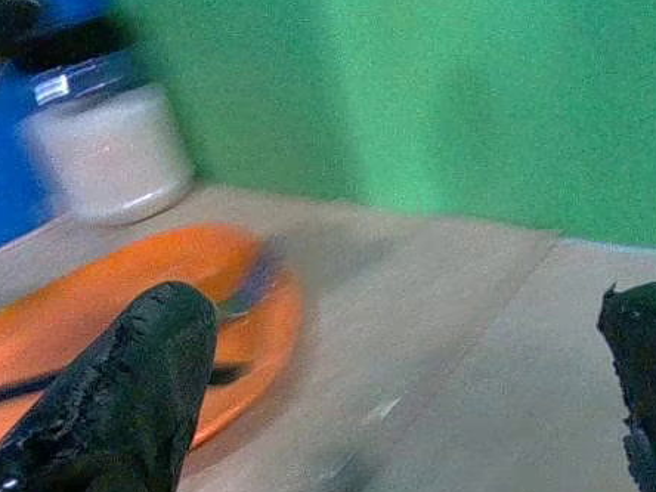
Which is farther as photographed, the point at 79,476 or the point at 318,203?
the point at 318,203

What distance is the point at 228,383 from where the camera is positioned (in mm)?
297

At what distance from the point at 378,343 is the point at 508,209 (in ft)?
0.392

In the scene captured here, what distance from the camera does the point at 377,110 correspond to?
0.384 metres

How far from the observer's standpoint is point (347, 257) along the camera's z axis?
0.395 meters

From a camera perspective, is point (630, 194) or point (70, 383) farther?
point (630, 194)

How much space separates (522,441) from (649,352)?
0.171 metres

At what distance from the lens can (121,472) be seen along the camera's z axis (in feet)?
0.218

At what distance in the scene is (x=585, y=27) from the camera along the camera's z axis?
0.910 ft

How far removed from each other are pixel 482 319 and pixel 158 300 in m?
0.247

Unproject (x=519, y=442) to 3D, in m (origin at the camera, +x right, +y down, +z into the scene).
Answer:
(0.077, 0.079, 0.237)

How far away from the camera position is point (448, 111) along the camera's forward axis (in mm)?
350

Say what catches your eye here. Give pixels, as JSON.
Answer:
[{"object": "plate", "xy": [76, 327]}]

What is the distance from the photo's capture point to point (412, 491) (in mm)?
230

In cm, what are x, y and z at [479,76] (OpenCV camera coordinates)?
(8.3, -9.3, 32.6)

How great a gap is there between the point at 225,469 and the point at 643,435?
0.211 meters

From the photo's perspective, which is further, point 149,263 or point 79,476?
point 149,263

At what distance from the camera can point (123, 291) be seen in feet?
1.355
